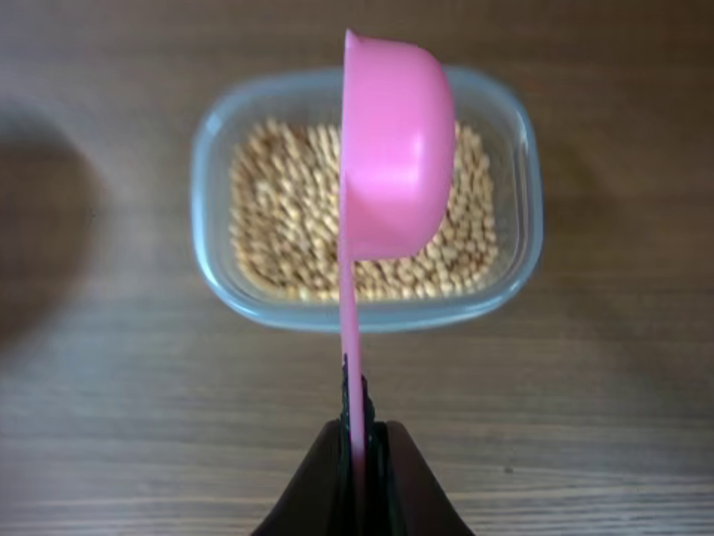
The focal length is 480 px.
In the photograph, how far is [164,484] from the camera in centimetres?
28.3

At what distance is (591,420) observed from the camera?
28.0 cm

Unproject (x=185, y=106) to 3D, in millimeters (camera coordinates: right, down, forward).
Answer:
(-108, -101, 303)

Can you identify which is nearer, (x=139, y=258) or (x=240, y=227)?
(x=240, y=227)

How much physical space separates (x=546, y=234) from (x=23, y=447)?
338mm

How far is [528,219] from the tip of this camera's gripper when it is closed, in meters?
0.160

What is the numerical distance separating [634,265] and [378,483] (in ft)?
0.878

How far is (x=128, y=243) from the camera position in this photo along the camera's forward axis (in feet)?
0.973

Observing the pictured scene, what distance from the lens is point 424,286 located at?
0.248 m

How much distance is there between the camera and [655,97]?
0.297m

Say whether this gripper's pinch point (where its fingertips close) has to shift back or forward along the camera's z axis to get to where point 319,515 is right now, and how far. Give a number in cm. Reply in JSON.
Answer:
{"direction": "back", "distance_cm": 3.5}

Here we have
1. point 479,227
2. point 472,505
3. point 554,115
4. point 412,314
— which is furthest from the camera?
point 554,115

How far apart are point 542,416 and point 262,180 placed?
0.207 metres

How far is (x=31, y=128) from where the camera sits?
0.305 meters

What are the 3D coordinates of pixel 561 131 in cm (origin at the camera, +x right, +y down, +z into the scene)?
(12.7, -8.5, 29.6)

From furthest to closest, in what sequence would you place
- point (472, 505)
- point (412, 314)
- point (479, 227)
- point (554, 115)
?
point (554, 115) → point (472, 505) → point (479, 227) → point (412, 314)

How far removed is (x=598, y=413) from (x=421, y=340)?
4.43 inches

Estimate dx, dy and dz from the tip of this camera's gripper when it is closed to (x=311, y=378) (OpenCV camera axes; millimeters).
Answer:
(-28, 31, 191)

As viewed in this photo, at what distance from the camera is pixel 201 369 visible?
0.946 ft

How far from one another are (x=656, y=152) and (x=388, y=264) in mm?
188

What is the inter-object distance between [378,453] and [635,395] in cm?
25.9

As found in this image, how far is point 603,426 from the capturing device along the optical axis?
27.9cm

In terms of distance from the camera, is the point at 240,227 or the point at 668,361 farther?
the point at 668,361

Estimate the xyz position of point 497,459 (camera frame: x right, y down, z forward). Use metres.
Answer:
(0.082, 0.112, 0.279)

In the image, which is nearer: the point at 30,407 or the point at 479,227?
the point at 479,227

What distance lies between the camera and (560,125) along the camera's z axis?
0.297 metres

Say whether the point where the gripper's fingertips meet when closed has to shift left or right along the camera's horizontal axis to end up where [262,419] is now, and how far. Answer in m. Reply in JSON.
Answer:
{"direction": "left", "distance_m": 0.057}
